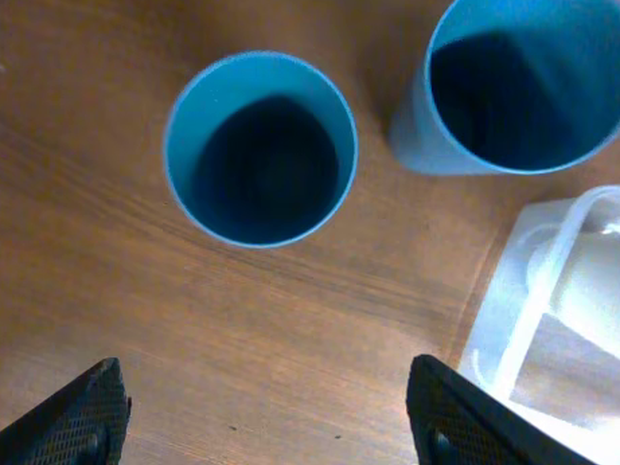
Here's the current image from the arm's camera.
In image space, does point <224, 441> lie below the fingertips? Yes.
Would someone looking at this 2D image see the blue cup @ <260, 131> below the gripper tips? No.
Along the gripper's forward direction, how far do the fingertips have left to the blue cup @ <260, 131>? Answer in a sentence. The approach-axis offset between the TCP and the blue cup @ <260, 131> is 0.262 meters.
